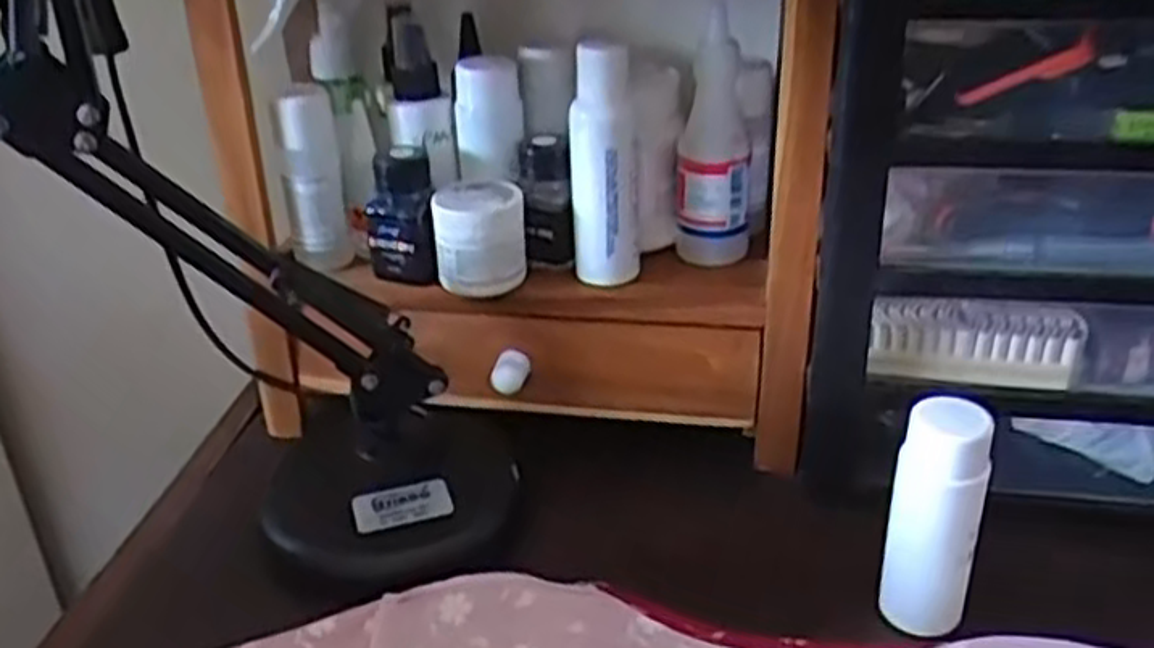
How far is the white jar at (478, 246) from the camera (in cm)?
56.8
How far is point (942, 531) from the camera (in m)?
0.457
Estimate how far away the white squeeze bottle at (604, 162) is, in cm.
54.8
